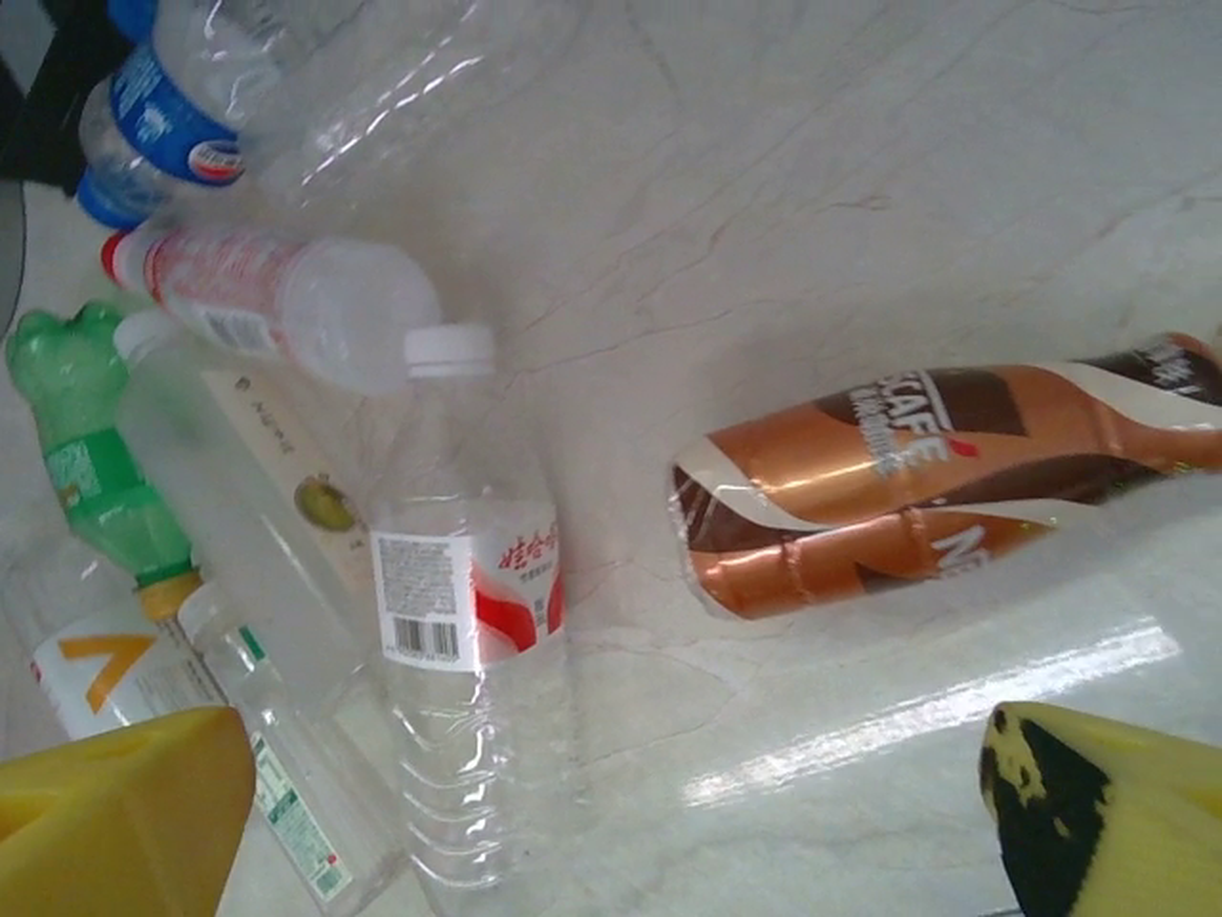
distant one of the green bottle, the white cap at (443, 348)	the green bottle
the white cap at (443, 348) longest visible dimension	1.2 in
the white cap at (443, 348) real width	0.7 in
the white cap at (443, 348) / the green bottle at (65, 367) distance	8.8 in
